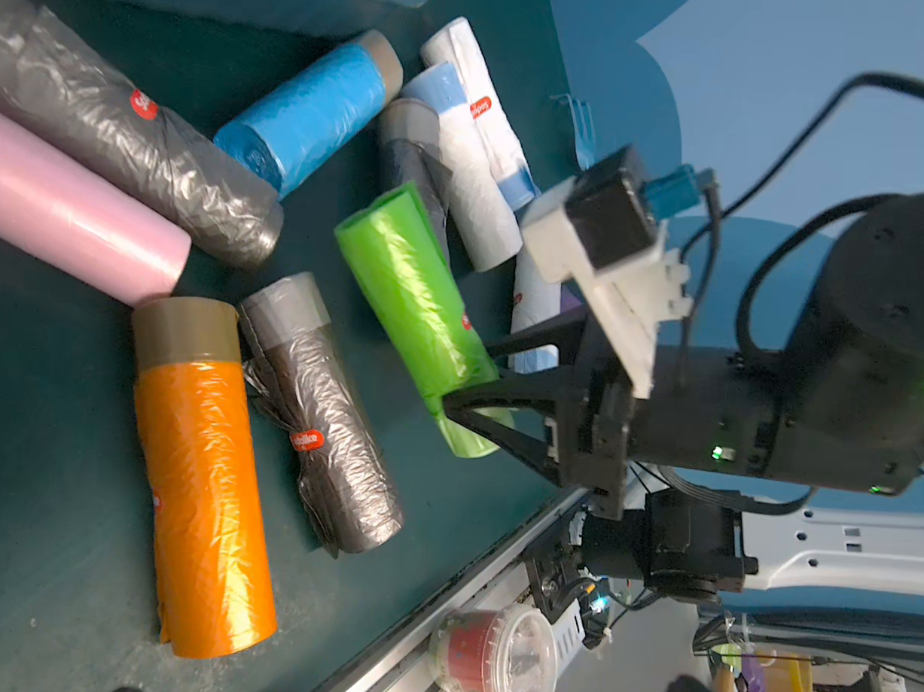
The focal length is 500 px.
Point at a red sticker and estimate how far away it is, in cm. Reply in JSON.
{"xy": [141, 104], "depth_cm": 21.4}
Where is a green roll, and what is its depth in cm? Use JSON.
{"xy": [392, 254], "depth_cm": 26.9}
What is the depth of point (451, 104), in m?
0.38
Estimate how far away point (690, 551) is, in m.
0.42
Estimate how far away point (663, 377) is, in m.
0.23
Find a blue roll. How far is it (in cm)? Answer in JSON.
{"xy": [282, 138], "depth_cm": 26.4}
